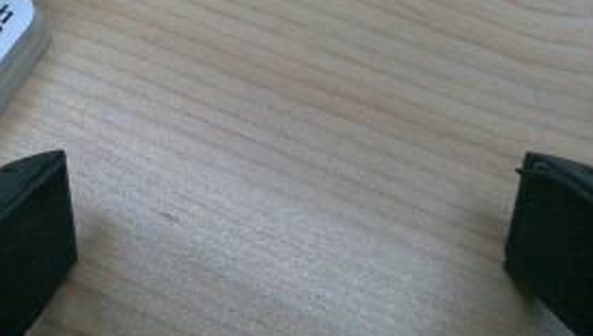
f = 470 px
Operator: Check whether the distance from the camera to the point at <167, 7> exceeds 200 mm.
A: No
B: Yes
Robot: A: No
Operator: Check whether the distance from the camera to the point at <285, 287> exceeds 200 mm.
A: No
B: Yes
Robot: A: No
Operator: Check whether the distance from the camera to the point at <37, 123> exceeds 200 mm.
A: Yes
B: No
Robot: B: No
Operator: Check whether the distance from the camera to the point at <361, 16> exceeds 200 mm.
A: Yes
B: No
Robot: B: No
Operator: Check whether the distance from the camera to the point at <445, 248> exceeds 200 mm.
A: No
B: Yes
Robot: A: No
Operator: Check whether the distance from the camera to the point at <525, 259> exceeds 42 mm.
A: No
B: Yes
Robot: B: Yes
